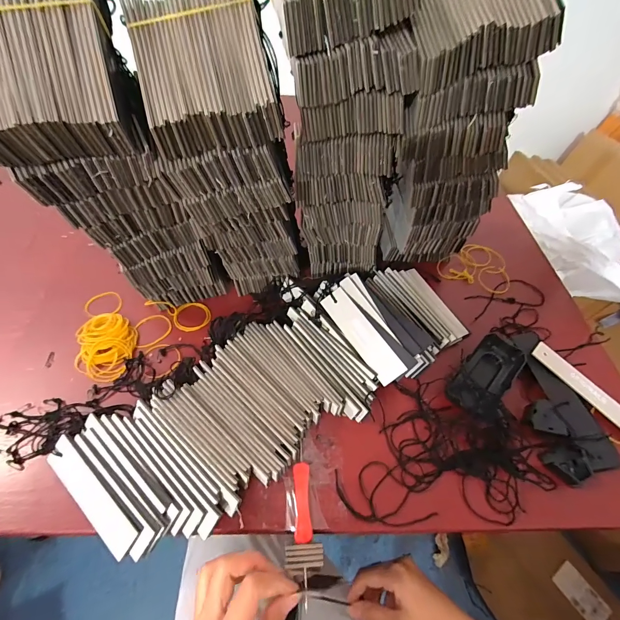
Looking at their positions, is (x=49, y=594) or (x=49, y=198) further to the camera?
(x=49, y=594)

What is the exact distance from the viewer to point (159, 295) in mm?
404

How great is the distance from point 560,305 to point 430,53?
413 millimetres

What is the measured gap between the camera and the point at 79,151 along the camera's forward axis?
22.2cm

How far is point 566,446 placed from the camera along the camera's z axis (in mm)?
330

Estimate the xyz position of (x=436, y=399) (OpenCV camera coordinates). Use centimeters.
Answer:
(14.3, 10.2, 35.8)

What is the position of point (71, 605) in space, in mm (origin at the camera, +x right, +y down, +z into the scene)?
(-616, 762, 817)

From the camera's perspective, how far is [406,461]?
321 millimetres

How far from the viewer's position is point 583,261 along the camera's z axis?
41.9 cm

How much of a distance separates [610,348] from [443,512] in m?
0.71

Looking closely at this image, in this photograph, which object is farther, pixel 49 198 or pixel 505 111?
pixel 505 111

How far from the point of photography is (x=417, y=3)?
250mm

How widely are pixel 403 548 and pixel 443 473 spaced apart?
74.5 centimetres

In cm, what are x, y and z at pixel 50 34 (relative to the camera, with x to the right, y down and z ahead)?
(-17.3, -18.3, 21.1)

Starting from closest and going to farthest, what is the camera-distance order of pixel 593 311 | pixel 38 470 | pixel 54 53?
pixel 54 53 < pixel 38 470 < pixel 593 311

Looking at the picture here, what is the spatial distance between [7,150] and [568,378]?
552 millimetres

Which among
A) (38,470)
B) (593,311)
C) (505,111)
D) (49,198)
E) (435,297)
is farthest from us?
(593,311)

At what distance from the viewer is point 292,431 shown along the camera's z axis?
30.9cm

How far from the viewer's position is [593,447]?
326 mm

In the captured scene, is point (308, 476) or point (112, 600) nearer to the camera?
point (308, 476)

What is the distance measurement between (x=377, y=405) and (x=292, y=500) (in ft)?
0.42

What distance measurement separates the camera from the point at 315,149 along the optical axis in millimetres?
306

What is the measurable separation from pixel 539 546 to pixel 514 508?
2.797 ft
